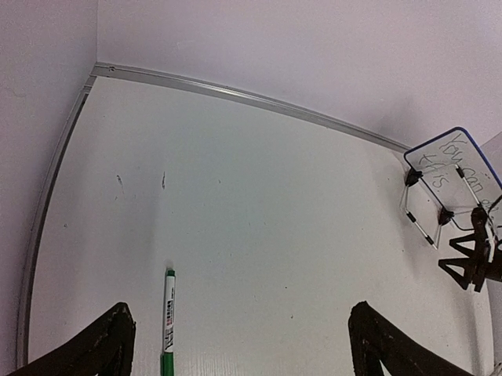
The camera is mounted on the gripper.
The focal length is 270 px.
the way the marker at pixel (168, 358) has to move sideways to be horizontally centred in the shot: right.
In this shot, the vertical image direction of the whiteboard at pixel (272, 215) with respect to the marker at pixel (168, 358) is up.
In this photo, the way the whiteboard at pixel (272, 215) must go, left or right, to reach the marker at pixel (168, 358) is left.
Relative to the marker at pixel (168, 358), the whiteboard at pixel (272, 215) in camera depth is farther.
